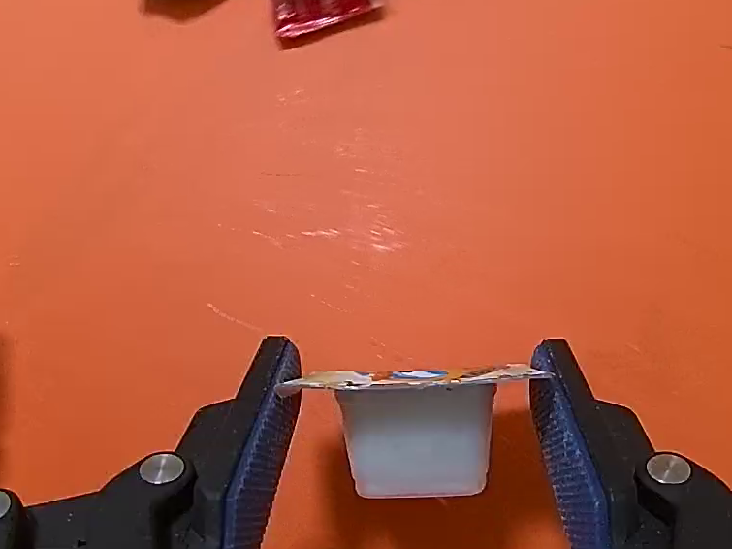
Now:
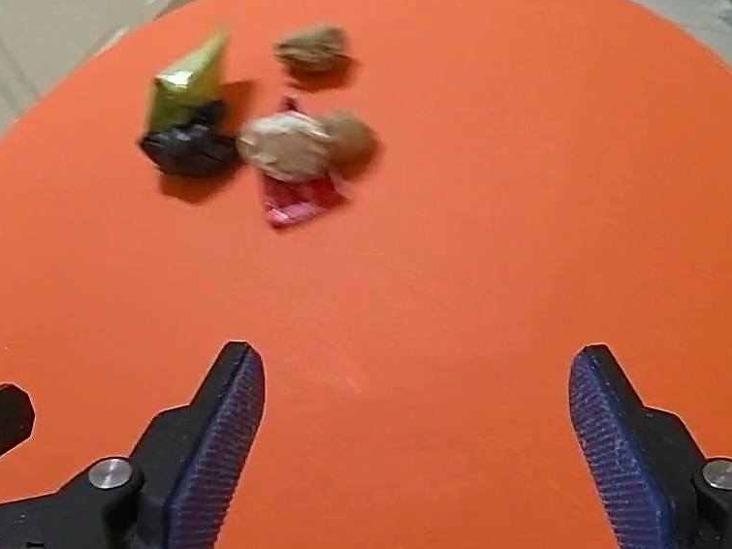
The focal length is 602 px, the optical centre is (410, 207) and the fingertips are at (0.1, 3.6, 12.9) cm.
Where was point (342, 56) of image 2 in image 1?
out of view
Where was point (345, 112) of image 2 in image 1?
out of view
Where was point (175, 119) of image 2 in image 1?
out of view
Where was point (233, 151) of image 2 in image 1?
out of view
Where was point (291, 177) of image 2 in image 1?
out of view
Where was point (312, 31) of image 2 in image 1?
out of view
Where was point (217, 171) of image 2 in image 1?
out of view
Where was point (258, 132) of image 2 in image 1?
out of view
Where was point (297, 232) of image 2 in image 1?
[315, 47]
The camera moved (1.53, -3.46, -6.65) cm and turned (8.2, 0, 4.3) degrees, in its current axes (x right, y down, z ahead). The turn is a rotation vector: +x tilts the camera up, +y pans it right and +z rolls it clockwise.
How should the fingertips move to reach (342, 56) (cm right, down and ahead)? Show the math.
In image 1: out of view, so can't triangulate
Estimated depth ≈ 33.6 cm
Right of the camera ≈ -3.9 cm
Down from the camera ≈ -8.6 cm
Offset = (right, down, depth) − fingertips = (-3.9, -8.6, 33.6) − (0.1, 3.6, 12.9) = (-4.0, -12.2, 20.7) cm
Would closing now pinch that exact spot? no
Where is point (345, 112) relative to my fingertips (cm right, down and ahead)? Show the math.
In image 1: out of view, so can't triangulate
Estimated depth ≈ 28.8 cm
Right of the camera = (x − centre x) × depth ÷ focal length = (345 − 410) × 28.8 ÷ 602 = -3.1 cm
Down from the camera = (y − centre y) × depth ÷ focal length = (112 − 207) × 28.8 ÷ 602 = -4.5 cm
Offset = (right, down, depth) − fingertips = (-3.1, -4.5, 28.8) − (0.1, 3.6, 12.9) = (-3.2, -8.1, 15.9) cm
Would closing now pinch that exact spot? no
